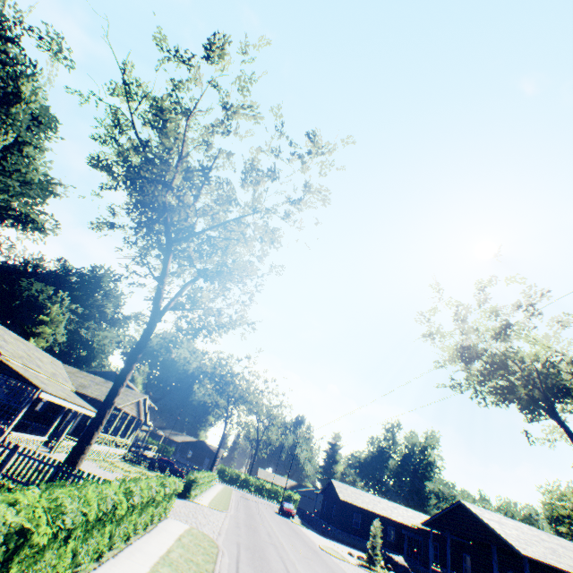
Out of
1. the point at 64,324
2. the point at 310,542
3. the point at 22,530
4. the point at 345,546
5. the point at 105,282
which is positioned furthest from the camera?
the point at 105,282

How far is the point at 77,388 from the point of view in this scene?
27.3 meters

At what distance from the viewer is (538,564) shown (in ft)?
68.1

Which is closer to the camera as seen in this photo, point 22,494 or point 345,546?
point 22,494

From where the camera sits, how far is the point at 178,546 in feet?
38.2

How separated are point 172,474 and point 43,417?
16279 mm

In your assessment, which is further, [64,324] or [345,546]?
[64,324]

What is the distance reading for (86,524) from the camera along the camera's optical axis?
6.80 metres

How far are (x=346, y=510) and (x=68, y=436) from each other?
36660 mm

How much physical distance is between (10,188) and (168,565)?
5003cm

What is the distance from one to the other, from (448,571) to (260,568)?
1837 cm

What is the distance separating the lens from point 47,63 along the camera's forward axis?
32406mm

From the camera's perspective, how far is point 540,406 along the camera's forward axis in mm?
16609

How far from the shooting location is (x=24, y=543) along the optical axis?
463 cm

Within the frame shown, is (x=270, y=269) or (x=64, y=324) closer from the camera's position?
(x=270, y=269)

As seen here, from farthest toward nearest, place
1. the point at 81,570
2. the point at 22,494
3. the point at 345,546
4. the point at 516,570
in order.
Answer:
the point at 345,546
the point at 516,570
the point at 81,570
the point at 22,494

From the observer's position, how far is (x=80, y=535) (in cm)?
653

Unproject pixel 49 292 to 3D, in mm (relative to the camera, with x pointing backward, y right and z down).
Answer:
(-51219, -42335, 1040)

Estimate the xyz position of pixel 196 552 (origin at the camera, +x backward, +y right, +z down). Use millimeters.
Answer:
(-11727, -3683, 10902)

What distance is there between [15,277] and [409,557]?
74.6 m

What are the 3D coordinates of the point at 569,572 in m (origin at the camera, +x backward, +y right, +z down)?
(-16.58, 16.40, 16.55)

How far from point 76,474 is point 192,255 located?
57.3ft

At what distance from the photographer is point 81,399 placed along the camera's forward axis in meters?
25.4
